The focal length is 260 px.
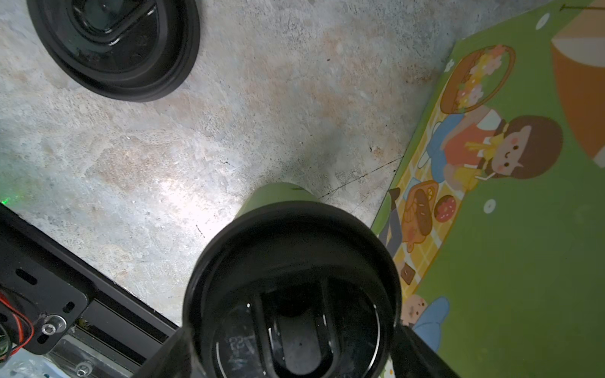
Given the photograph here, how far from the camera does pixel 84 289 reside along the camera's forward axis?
18.8 centimetres

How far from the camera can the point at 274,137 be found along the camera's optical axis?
192 millimetres

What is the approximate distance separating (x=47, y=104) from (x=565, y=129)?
0.925 feet

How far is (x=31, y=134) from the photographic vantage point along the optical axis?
167 millimetres

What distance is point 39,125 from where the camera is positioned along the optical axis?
167mm

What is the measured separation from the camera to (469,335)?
11.3 centimetres

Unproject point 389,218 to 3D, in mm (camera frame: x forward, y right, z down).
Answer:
(198, 66, 22)

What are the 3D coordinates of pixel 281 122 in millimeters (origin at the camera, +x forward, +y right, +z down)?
(190, -16, -46)

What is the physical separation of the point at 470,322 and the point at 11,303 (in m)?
0.30

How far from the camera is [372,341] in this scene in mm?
90

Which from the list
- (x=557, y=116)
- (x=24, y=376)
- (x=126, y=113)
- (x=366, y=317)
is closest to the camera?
(x=366, y=317)

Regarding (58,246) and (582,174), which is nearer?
(582,174)

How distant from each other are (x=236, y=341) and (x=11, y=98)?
0.21 metres

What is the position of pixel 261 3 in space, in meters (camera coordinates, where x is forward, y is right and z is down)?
(0.171, -0.027, -0.115)

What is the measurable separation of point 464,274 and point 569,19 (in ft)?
0.37

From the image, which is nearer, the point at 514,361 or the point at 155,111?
the point at 514,361

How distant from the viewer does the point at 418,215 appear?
0.545ft

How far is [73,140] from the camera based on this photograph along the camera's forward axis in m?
0.17

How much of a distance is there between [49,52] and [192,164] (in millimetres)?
97

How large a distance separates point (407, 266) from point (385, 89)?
0.12 metres

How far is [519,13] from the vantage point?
196 mm

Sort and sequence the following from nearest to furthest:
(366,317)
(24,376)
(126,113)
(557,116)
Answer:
(366,317), (557,116), (126,113), (24,376)

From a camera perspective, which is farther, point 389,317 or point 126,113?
point 126,113
